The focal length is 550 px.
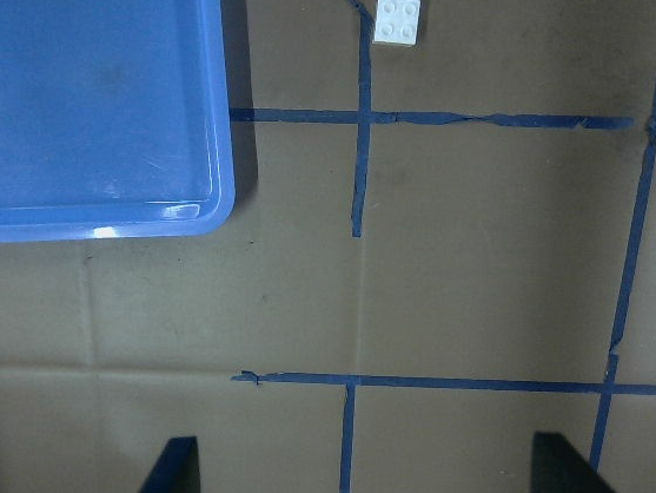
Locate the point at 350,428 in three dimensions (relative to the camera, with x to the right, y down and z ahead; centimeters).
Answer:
(2.2, 17.6, 53.1)

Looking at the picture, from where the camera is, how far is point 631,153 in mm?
459

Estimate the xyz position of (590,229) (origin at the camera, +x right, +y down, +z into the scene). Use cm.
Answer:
(22.7, -1.5, 47.6)

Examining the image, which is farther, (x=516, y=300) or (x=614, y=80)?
(x=516, y=300)

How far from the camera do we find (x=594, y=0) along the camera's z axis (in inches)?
16.90

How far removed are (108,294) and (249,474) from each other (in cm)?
22.6

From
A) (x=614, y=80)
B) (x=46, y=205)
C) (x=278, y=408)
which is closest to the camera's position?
(x=614, y=80)

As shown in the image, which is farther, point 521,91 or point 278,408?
point 278,408

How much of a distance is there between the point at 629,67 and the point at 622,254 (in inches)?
6.13

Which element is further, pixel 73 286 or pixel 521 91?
pixel 73 286

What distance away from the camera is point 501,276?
488 millimetres

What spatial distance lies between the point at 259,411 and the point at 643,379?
36.2 centimetres

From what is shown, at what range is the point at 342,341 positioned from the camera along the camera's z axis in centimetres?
50.8

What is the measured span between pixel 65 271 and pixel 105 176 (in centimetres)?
9.9

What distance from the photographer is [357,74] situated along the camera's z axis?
44.7cm

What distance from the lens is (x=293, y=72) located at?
1.469 feet

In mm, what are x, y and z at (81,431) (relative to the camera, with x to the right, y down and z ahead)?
(-244, 183, 539)

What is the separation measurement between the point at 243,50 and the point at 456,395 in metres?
0.363

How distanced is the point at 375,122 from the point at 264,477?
0.361m

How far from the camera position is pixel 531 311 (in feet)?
1.627

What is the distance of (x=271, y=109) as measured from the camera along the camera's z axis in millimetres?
456

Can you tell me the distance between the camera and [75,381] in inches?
20.70

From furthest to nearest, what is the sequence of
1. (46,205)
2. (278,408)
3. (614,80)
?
(278,408), (46,205), (614,80)
